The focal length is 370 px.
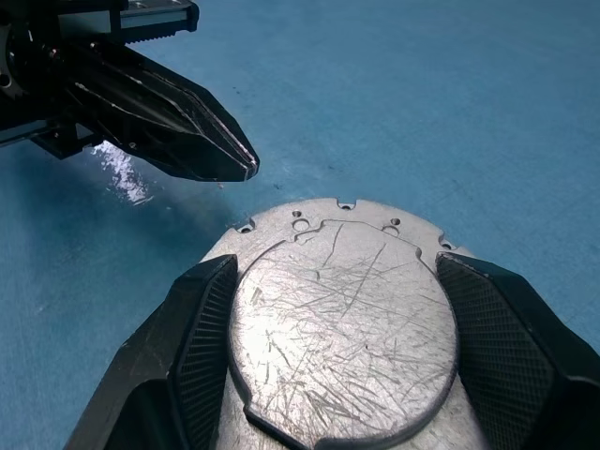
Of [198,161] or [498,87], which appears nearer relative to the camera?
[198,161]

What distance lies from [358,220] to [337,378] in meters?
0.049

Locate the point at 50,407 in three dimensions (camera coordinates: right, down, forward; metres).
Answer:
(-0.080, 0.060, 0.121)

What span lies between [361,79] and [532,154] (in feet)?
0.385

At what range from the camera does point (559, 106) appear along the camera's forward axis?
0.234 meters

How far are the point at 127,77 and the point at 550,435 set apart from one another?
0.138 metres

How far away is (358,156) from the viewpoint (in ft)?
0.670

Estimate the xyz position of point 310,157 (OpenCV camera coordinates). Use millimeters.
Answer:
(9, -37, 204)

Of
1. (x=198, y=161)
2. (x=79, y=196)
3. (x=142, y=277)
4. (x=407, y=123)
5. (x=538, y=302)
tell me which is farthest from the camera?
(x=407, y=123)

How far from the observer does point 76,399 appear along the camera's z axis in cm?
12.2

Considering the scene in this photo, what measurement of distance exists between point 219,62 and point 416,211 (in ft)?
0.620

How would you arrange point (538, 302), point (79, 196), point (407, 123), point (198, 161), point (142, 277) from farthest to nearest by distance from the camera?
1. point (407, 123)
2. point (79, 196)
3. point (142, 277)
4. point (198, 161)
5. point (538, 302)

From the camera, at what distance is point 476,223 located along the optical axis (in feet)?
0.574

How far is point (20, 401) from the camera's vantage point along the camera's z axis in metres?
0.122

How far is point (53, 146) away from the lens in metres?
0.140

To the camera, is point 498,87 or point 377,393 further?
point 498,87

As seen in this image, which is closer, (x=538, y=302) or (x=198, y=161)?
(x=538, y=302)

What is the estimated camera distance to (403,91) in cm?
24.3

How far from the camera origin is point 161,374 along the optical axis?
61mm

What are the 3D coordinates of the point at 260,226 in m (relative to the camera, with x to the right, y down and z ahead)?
(-0.010, 0.001, 0.112)

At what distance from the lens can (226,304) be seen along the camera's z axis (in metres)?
0.089

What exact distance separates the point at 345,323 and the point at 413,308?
17 millimetres
